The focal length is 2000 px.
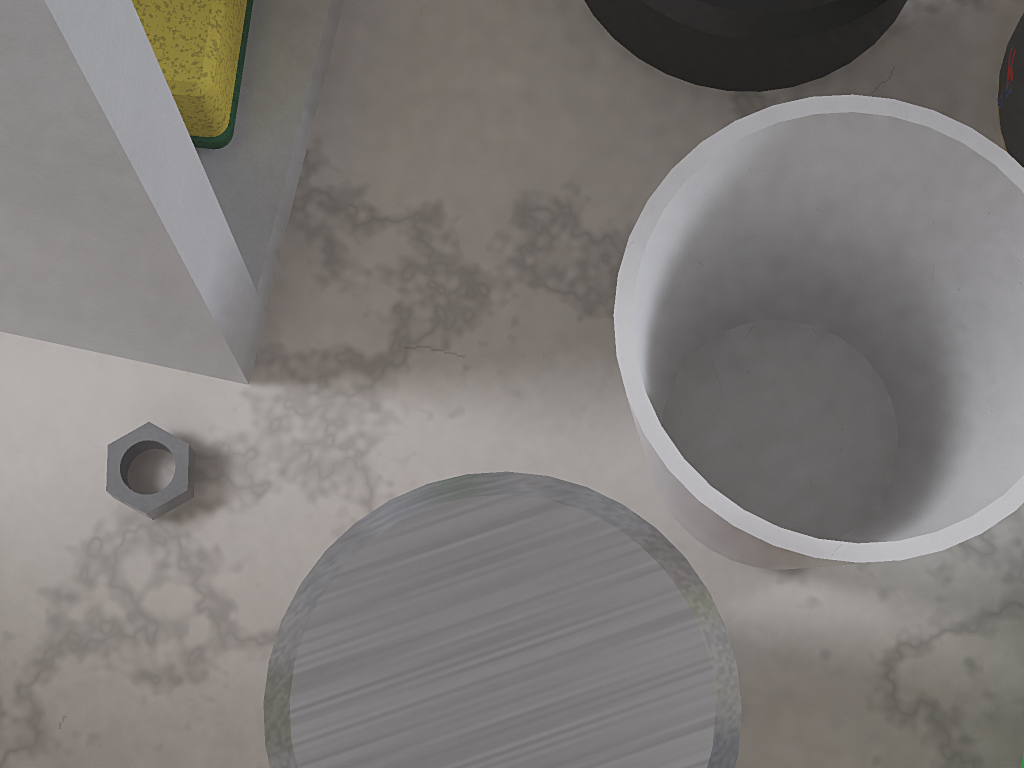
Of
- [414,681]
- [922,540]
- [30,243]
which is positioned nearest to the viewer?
[414,681]

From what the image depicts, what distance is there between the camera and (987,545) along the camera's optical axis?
400 mm

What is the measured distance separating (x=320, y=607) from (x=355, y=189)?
0.16 metres

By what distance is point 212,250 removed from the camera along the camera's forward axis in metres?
0.34

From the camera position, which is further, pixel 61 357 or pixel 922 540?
pixel 61 357

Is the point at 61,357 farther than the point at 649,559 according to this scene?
Yes

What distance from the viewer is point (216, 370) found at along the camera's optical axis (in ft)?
1.31

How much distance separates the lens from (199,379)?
40.7 centimetres

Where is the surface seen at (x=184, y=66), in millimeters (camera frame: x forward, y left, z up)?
(372, 61, 59)

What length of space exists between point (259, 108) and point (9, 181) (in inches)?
4.41

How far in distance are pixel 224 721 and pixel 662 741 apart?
5.67 inches

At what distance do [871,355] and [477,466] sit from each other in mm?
82

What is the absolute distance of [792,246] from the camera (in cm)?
37.3

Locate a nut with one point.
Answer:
(142, 443)

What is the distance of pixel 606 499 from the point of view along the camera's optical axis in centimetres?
28.2

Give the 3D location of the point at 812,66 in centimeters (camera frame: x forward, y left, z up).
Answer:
(40.9, -6.2, 6.5)

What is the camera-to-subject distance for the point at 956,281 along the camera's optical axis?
0.36m

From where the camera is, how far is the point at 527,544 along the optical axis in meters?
0.28
